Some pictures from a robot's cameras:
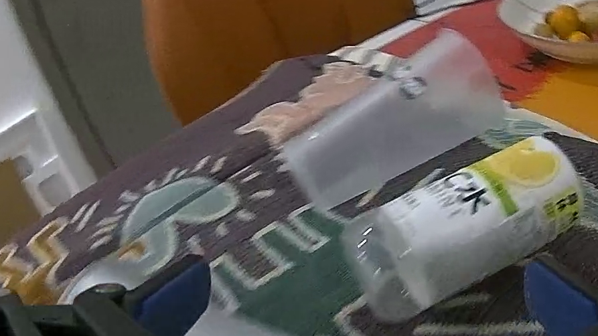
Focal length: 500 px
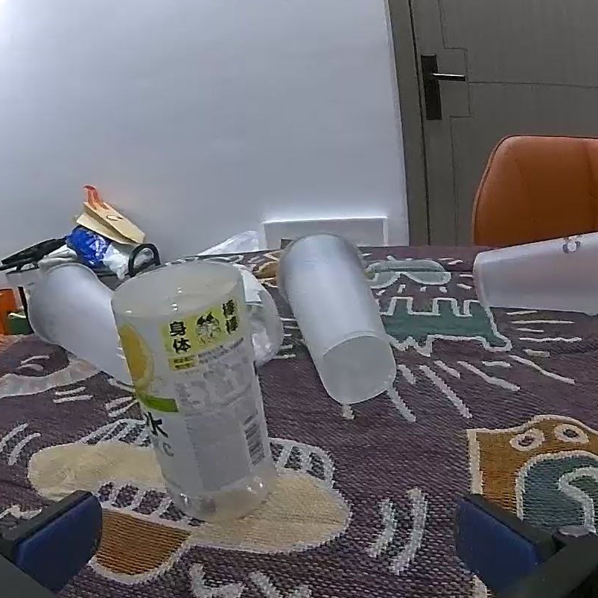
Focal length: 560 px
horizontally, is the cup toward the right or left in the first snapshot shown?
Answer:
Right.
